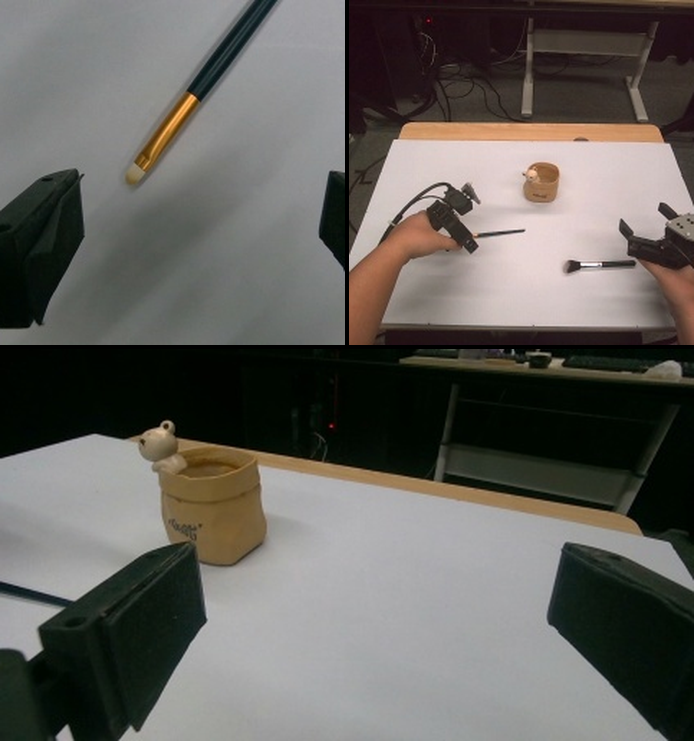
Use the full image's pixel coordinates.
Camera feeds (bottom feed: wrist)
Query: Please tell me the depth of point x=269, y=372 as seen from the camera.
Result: ~140.5 centimetres
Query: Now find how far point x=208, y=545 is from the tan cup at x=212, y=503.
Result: ~3.6 centimetres
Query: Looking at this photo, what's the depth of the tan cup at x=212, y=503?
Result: ~25.6 centimetres
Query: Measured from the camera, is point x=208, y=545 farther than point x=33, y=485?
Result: no
